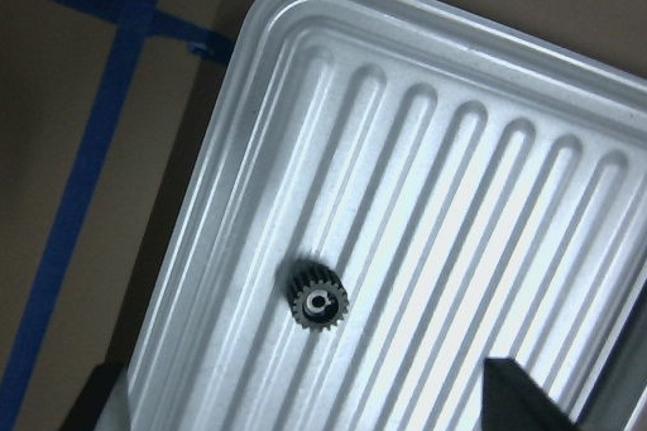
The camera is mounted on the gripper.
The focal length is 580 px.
Question: Please give the three-axis offset from the jaws to the ribbed metal tray near (399, 140). Answer in inches.
Answer: 1.5 inches to the right; 2.4 inches up; 2.2 inches forward

Question: How far sideways must you move the gripper to be aligned with the small dark bearing gear near (319, 296)? Answer in inches.
Answer: 0.4 inches to the right

Question: How much more forward travel do the fingers need to be level with the small dark bearing gear near (319, 296)? Answer in inches.
Answer: 2.2 inches

